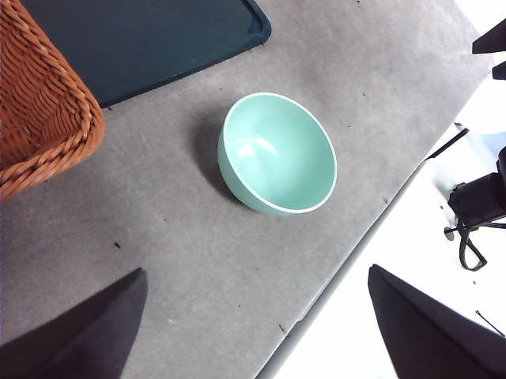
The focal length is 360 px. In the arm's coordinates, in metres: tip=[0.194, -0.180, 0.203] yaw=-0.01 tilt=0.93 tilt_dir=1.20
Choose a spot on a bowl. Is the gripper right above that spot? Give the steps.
Bowl: at (276, 151)
Going straight down, the gripper lands at: (156, 335)
Gap right in the image ≈ 0.101 m
Gap up in the image ≈ 0.186 m
Image right, in the arm's axes = (cos(yaw), sin(yaw)) = (cos(-0.01), sin(-0.01)) = (1.000, -0.010)
Image up, in the arm's axes = (-sin(yaw), cos(yaw)) = (0.010, 1.000)
Move = gap right · image right + gap up · image up = 0.101 · (1.000, -0.010) + 0.186 · (0.010, 1.000) = (0.103, 0.185) m
New position = tip + move = (0.194, -0.180) + (0.103, 0.185) = (0.297, 0.005) m
Distance to move = √(0.103² + 0.185²) = 0.212 m
Lined up (within 0.02 m)? 0.212 ≥ 0.02, so no
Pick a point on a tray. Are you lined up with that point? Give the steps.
Tray: at (142, 39)
Going straight down, the gripper lands at: (156, 335)
Gap right in the image ≈ -0.052 m
Gap up in the image ≈ 0.268 m
Image right, in the arm's axes = (cos(yaw), sin(yaw)) = (cos(-0.01), sin(-0.01)) = (1.000, -0.010)
Image up, in the arm's axes = (-sin(yaw), cos(yaw)) = (0.010, 1.000)
Move = gap right · image right + gap up · image up = -0.052 · (1.000, -0.010) + 0.268 · (0.010, 1.000) = (-0.049, 0.269) m
New position = tip + move = (0.194, -0.180) + (-0.049, 0.269) = (0.145, 0.089) m
Distance to move = √((-0.049)² + 0.269²) = 0.273 m
Lined up (within 0.02 m)? 0.273 ≥ 0.02, so no
